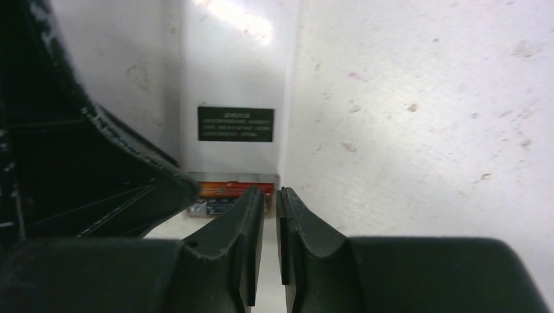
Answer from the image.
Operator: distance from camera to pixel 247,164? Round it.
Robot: About 6 inches
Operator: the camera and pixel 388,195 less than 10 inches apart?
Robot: Yes
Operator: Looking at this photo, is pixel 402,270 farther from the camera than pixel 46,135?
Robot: No
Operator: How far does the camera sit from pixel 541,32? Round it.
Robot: About 7 inches
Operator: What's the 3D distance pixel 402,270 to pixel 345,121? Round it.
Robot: About 6 inches
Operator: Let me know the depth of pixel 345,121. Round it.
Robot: About 7 inches
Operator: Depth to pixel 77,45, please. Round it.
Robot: About 5 inches
